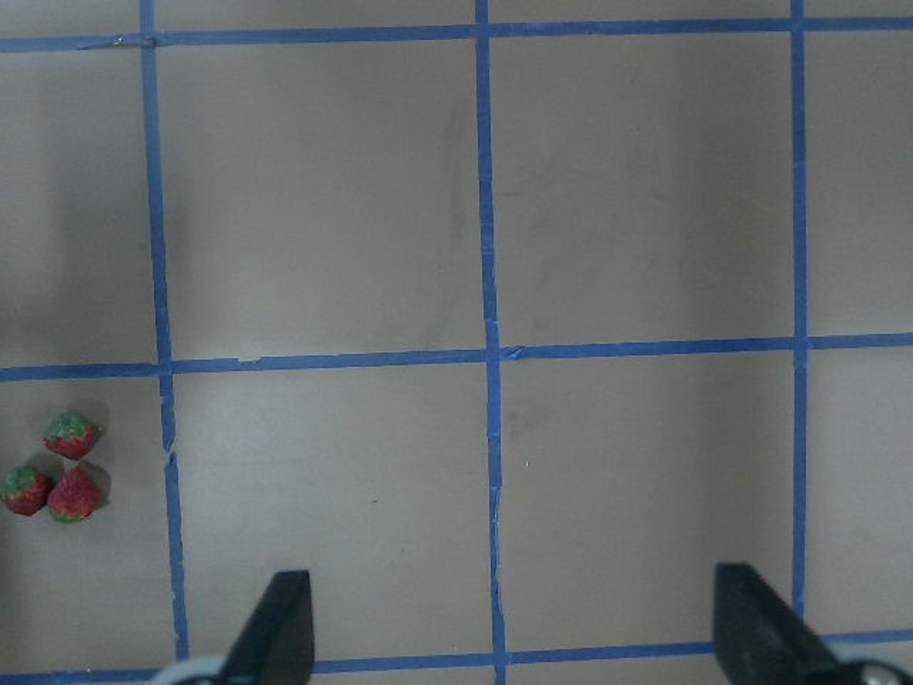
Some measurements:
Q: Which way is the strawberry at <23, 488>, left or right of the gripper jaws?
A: left
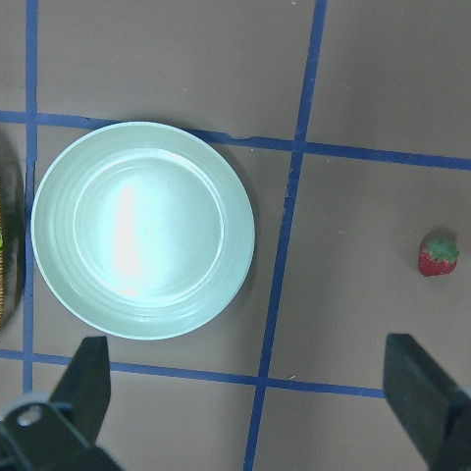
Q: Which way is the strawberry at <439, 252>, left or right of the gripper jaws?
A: right
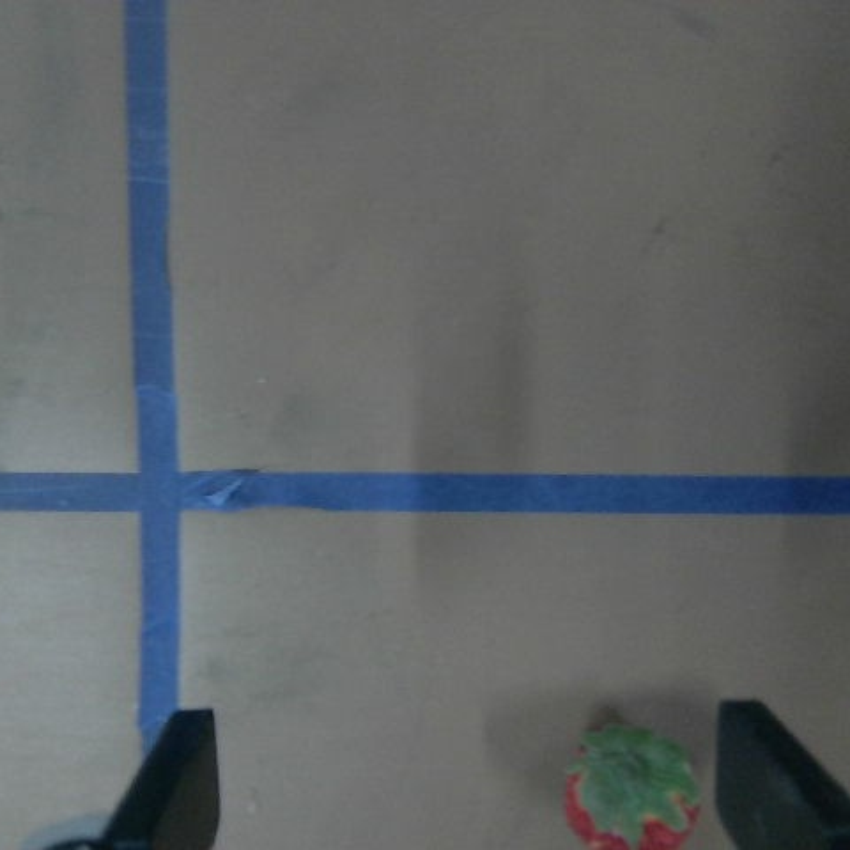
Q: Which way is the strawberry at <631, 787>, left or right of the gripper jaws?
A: right
